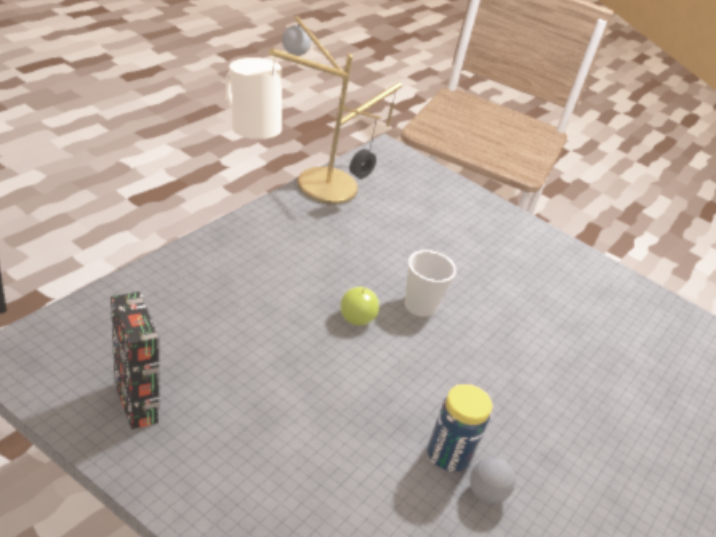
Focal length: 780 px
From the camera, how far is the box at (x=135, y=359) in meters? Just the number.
0.994
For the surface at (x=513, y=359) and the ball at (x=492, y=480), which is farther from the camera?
surface at (x=513, y=359)
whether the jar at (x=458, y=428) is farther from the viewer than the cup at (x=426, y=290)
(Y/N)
N
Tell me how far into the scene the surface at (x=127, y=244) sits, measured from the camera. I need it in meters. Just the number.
2.403
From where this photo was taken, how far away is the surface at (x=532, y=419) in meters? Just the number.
1.213
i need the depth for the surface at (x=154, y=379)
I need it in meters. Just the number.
1.031
